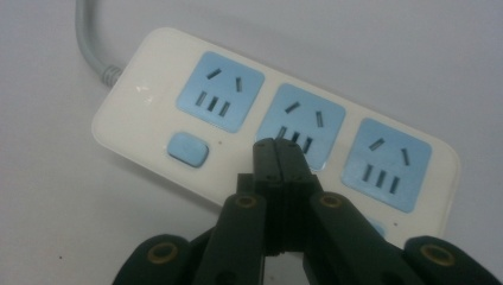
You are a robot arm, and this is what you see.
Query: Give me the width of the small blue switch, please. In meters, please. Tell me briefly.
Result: Approximately 0.012 meters.
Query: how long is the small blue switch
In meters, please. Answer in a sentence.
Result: That's around 0.018 meters.
